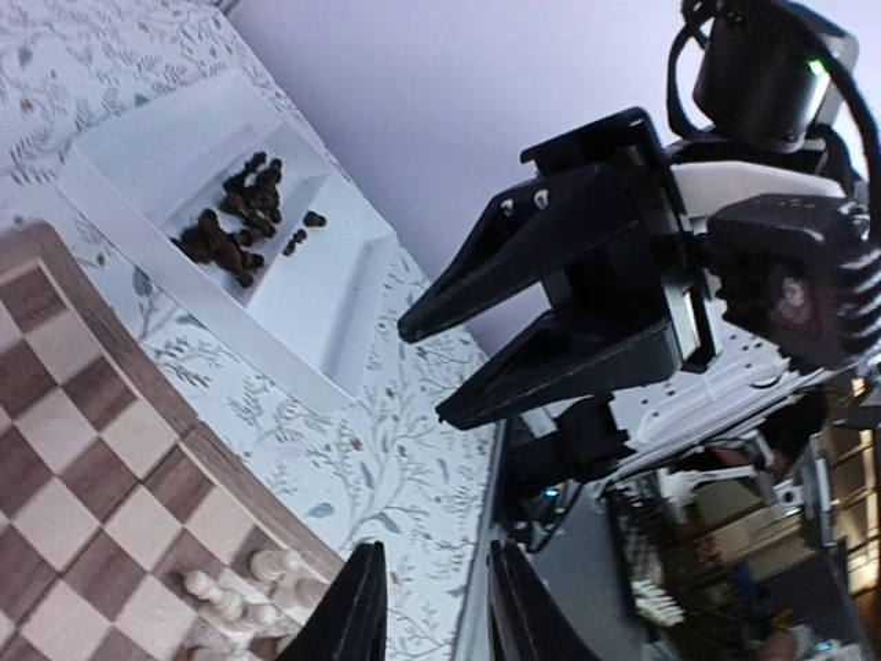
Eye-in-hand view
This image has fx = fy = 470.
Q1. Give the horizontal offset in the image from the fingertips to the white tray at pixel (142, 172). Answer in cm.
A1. It comes to 22.3 centimeters left.

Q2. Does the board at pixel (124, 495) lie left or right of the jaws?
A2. left

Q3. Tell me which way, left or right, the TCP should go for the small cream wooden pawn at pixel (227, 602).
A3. Left, I think.

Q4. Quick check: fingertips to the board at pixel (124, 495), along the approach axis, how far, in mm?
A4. Still 57 millimeters.

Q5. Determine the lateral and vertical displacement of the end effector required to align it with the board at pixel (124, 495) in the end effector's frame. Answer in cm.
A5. Move the gripper 14.0 centimeters left and 5.5 centimeters down.

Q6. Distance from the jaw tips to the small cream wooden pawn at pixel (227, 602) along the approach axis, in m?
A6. Looks like 0.044 meters.

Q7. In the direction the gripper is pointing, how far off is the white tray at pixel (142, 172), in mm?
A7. 252 millimeters.

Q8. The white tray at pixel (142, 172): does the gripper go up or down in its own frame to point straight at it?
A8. Go up.

